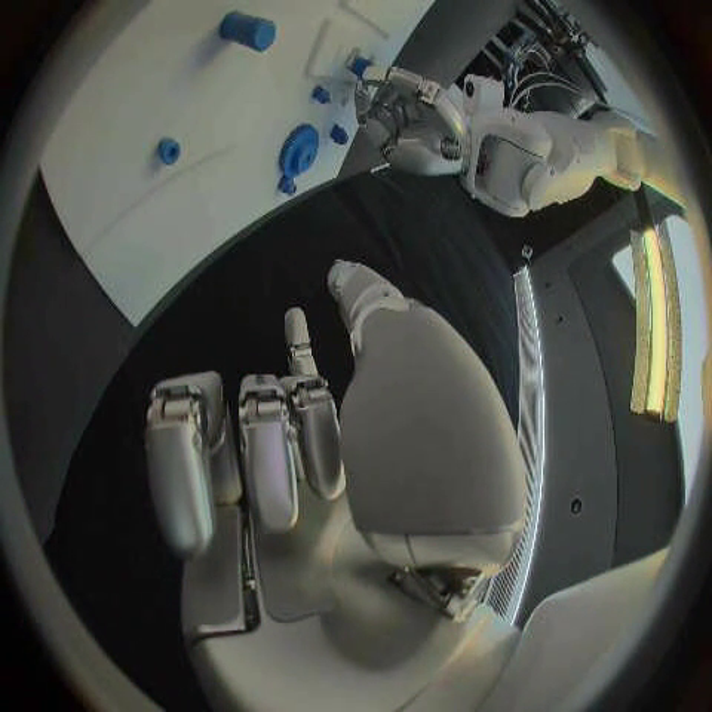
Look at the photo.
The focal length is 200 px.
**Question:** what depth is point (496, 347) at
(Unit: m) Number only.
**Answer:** 1.173

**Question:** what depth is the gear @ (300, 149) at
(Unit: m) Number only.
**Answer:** 0.185

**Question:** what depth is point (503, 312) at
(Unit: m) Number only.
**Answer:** 1.397

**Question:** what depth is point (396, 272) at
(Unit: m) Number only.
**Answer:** 0.850

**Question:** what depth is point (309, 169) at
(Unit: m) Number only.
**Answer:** 0.253

